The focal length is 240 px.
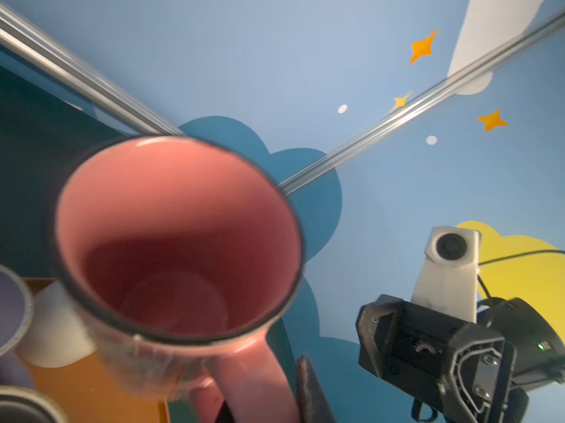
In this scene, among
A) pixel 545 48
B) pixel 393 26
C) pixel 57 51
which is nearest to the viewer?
pixel 57 51

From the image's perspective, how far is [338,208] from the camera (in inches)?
29.76

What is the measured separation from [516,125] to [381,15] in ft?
1.473

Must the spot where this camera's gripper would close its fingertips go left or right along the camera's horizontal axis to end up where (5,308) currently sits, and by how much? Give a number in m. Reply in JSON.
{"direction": "left", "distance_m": 0.198}

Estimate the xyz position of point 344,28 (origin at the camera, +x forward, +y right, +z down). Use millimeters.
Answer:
(488, 118, -329)

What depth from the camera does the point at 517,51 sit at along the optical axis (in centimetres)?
64.8

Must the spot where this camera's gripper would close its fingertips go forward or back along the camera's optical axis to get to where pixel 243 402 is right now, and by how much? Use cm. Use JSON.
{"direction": "back", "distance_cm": 2.5}

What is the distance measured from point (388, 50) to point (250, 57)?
0.320 metres

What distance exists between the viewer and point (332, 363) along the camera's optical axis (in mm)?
660

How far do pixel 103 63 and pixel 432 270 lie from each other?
531mm

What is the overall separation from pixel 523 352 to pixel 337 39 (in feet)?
1.752

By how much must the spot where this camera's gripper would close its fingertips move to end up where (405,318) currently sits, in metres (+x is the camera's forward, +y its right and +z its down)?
(0.120, 0.114, 0.032)

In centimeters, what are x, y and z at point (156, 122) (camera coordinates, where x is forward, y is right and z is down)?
(44.9, -24.0, -15.6)

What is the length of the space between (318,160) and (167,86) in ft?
1.607

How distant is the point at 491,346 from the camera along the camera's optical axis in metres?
0.177

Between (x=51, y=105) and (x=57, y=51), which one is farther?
(x=51, y=105)

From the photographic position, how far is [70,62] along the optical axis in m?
0.328

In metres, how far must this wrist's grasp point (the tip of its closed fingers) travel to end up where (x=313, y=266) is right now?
0.666

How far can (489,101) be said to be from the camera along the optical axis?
2.219 feet

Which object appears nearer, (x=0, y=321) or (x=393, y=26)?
(x=0, y=321)

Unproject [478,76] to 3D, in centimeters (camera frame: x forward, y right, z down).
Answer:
(69.1, 52.4, -33.7)

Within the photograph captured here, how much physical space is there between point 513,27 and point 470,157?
281 mm

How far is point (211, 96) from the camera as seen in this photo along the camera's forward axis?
19.80 inches

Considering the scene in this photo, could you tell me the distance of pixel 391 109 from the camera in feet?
2.449

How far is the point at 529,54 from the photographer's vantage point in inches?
26.22

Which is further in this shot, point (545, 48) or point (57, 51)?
point (545, 48)

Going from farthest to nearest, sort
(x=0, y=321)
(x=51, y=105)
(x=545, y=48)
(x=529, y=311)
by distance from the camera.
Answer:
1. (x=545, y=48)
2. (x=51, y=105)
3. (x=529, y=311)
4. (x=0, y=321)
